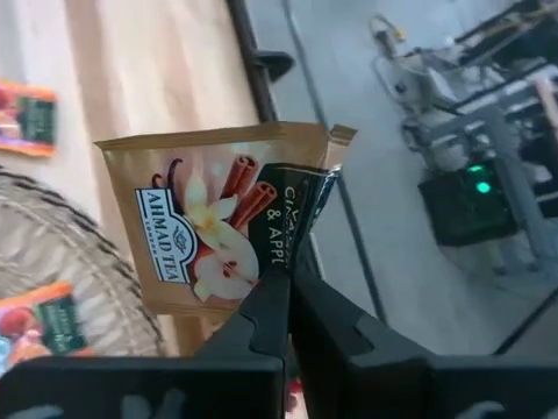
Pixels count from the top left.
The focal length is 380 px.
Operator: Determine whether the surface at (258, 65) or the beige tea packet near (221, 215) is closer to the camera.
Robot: the beige tea packet near (221, 215)
